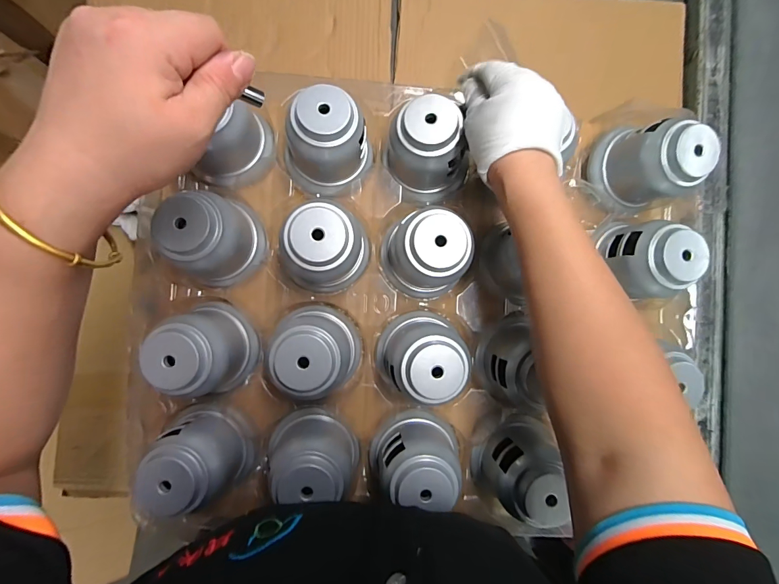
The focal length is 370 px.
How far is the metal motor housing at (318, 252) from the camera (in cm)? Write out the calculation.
Opposite edges: (323, 200), (323, 293)
Actual size: about 8.7 cm
Apparent size = 293 - 200 = 93 px
Distance = focal length * actual size / apparent size = 370 * 8.7 / 93 = 34.6 cm
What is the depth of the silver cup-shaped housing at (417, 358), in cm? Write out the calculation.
Opposite edges: (374, 358), (471, 358)
Actual size: about 9.1 cm
Apparent size = 471 - 374 = 97 px
Distance = focal length * actual size / apparent size = 370 * 9.1 / 97 = 34.7 cm
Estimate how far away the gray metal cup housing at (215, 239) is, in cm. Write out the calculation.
Opposite edges: (150, 241), (267, 241)
Actual size: about 10.9 cm
Apparent size = 267 - 150 = 117 px
Distance = focal length * actual size / apparent size = 370 * 10.9 / 117 = 34.5 cm
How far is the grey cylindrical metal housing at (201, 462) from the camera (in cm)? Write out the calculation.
Opposite edges: (134, 509), (247, 424)
Actual size: about 12.8 cm
Apparent size = sqrt((247 - 134)^2 + (509 - 424)^2) = 141 px
Distance = focal length * actual size / apparent size = 370 * 12.8 / 141 = 33.6 cm
